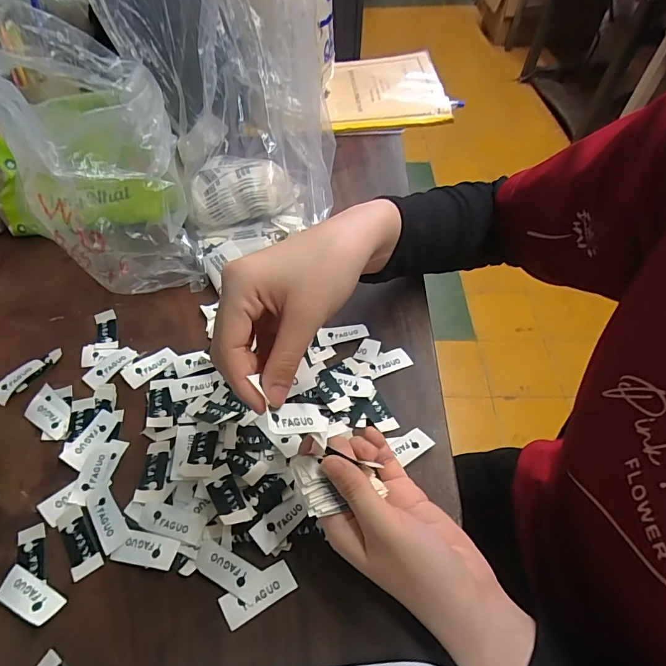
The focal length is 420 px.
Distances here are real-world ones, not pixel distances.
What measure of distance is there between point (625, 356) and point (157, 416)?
1.091ft

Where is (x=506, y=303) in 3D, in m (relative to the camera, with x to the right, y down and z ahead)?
(0.512, -0.085, 1.310)

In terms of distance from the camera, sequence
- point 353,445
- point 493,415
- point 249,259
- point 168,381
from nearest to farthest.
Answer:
point 249,259 → point 353,445 → point 168,381 → point 493,415

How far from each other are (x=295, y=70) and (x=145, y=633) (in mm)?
610

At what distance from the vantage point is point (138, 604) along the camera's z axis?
250mm

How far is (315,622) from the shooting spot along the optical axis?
0.25 meters

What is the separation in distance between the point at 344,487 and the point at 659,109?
293 millimetres

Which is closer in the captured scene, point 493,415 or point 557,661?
point 557,661

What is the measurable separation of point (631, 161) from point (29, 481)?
46.7 cm

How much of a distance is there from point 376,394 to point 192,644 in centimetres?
20.9

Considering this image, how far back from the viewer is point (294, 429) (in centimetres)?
24.3

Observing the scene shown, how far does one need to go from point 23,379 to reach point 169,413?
0.14 metres

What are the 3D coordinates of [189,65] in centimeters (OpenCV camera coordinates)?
(-15.2, -27.9, 44.4)

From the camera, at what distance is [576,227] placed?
0.33 meters

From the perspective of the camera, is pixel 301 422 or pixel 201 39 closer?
pixel 301 422

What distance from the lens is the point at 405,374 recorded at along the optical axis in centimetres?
36.5

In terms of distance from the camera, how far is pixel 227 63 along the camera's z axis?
43.7 centimetres

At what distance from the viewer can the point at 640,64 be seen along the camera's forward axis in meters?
1.58

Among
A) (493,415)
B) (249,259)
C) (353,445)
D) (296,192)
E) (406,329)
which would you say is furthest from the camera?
(493,415)

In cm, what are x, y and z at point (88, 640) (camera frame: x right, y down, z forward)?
(-14.9, 18.7, 23.8)

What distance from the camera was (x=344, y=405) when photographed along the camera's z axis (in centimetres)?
33.6

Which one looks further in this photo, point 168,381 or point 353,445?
point 168,381

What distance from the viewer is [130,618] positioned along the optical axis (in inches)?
9.69
